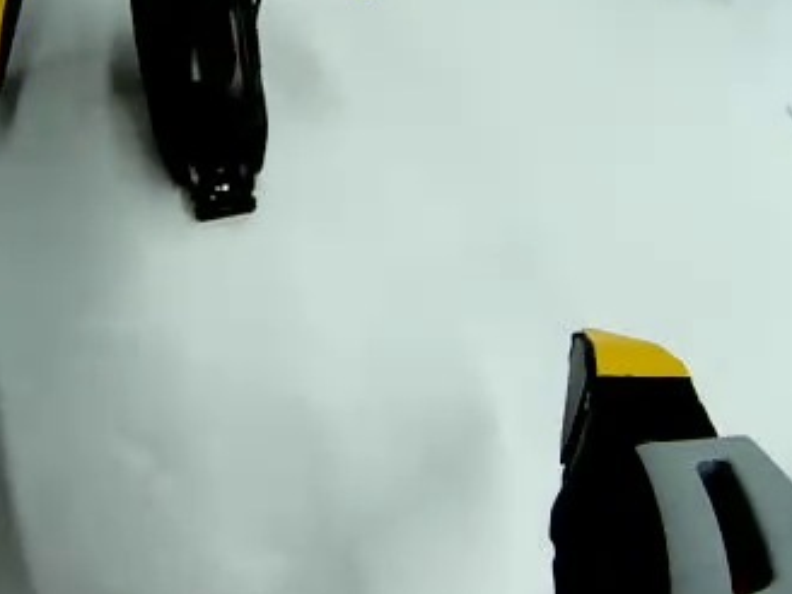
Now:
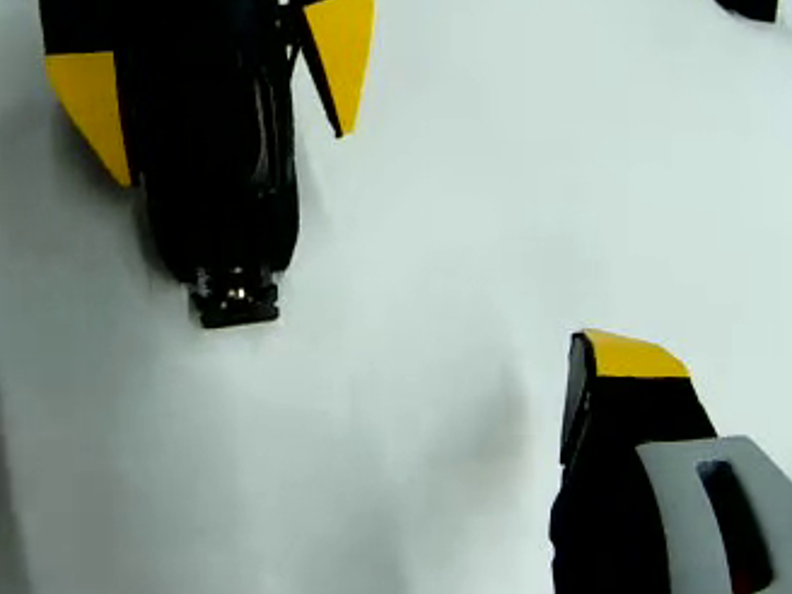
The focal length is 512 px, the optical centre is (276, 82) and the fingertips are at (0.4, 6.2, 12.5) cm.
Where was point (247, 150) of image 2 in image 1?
[225, 67]
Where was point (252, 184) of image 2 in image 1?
[234, 99]
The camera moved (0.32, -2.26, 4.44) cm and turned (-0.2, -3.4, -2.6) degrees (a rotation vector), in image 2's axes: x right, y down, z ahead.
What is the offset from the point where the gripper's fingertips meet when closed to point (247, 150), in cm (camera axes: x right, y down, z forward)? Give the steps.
Same point in image 1: (225, 67)
Lens distortion: small
With the camera's turn undone = (225, 67) rotated by (0.2, 3.4, 2.6) degrees = (256, 64)
Parallax in y = 64 - 150 = -86 px
Pixels from centre = 64 - 82 = -18 px
Depth = (focal length * move down - pixels from centre * move ahead) / parallax = (512 * (-2.26) - (-18) * 4.44) / (-86) = (-1157.12 - (-79.92)) / (-86) = -1077.2 / (-86) = 12.5 cm
Right of the camera = (x - centre x) * depth / focal length = (247 - 276) * 12.5 / 512 = -0.7 cm
Down from the camera = (y - centre y) * depth / focal length = (150 - 82) * 12.5 / 512 = 1.7 cm
Offset = (right, down, depth) - fingertips = (-0.7, 1.7, 12.5) - (0.4, 6.2, 12.5) = (-1.1, -4.5, 0.0) cm
Between the fingers? no
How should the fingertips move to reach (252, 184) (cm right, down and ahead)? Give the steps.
Same point in image 1: (234, 99)
Lens distortion: small
With the camera's turn undone = (234, 99) rotated by (0.2, 3.4, 2.6) degrees = (264, 96)
Parallax in y = 96 - 184 = -88 px
Pixels from centre = 96 - 82 = 14 px
Depth = (focal length * move down - pixels from centre * move ahead) / parallax = (512 * (-2.26) - 14 * 4.44) / (-88) = (-1157.12 - 62.16) / (-88) = -1219.28 / (-88) = 13.9 cm
Right of the camera = (x - centre x) * depth / focal length = (252 - 276) * 13.9 / 512 = -0.7 cm
Down from the camera = (y - centre y) * depth / focal length = (184 - 82) * 13.9 / 512 = 2.8 cm
Offset = (right, down, depth) - fingertips = (-0.7, 2.8, 13.9) - (0.4, 6.2, 12.5) = (-1.1, -3.4, 1.4) cm
Between the fingers? no
